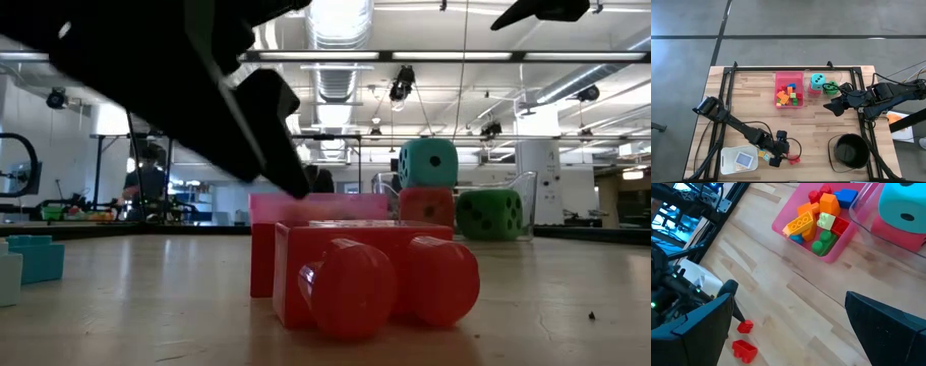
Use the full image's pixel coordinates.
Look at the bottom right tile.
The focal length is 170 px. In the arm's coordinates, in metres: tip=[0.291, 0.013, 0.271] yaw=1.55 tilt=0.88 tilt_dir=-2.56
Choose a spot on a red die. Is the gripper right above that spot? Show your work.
Red die: at (900, 234)
Going straight down, the gripper lands at: (863, 321)
Error right in the picture ≈ 0.086 m
Error up in the picture ≈ 0.130 m
Picture right, in the arm's axes = (cos(yaw), sin(yaw)) = (cos(1.55), sin(1.55)) = (0.021, 1.000)
Picture up, in the arm's axes = (-sin(yaw), cos(yaw)) = (-1.000, 0.021)
Move = error right × picture right + error up × picture up = 0.086 × (0.021, 1.000) + 0.130 × (-1.000, 0.021) = (-0.128, 0.089) m
Goal = tip + move = (0.291, 0.013) + (-0.128, 0.089) = (0.163, 0.102) m
Length of the move = √((-0.128)² + 0.089²) = 0.156 m
Lined up (within 0.02 m)? 0.156 ≥ 0.02, so no
